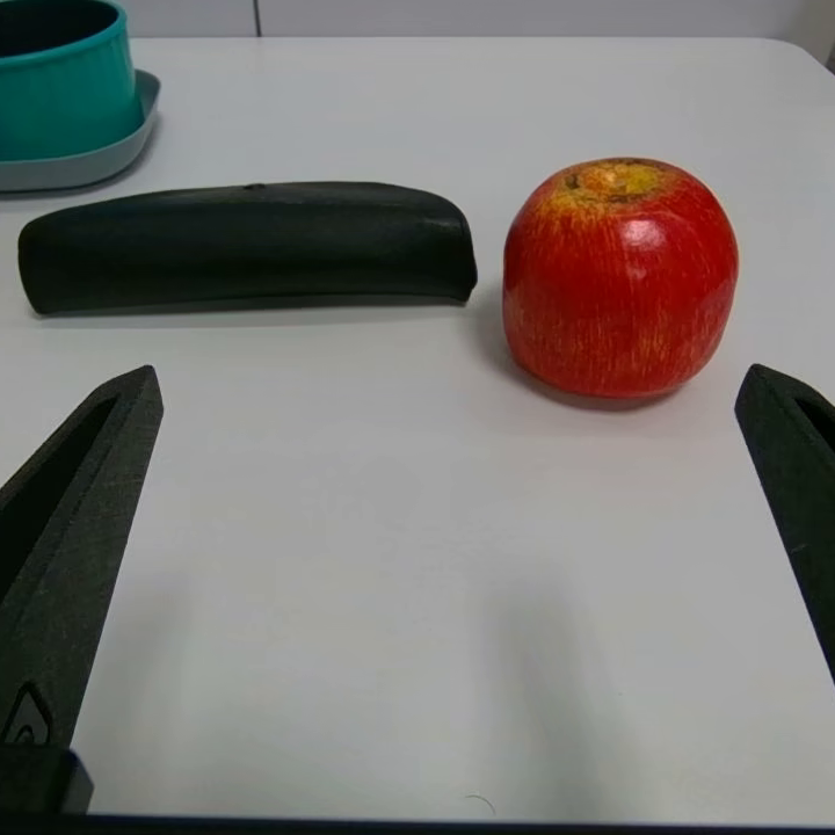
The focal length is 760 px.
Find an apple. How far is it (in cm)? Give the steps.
Pixel: (619, 278)
Edges: (614, 400), (626, 158)
Size in pixels = √((626 − 614)² + (400 − 158)²) = 242 px
Actual size ≈ 8.0 cm
Distance from the camera = focal length × actual size / size in pixels = 760 × 8.0 / 242 = 25.1 cm
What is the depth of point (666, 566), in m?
0.22
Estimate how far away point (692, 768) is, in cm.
17.7
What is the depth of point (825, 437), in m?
0.10
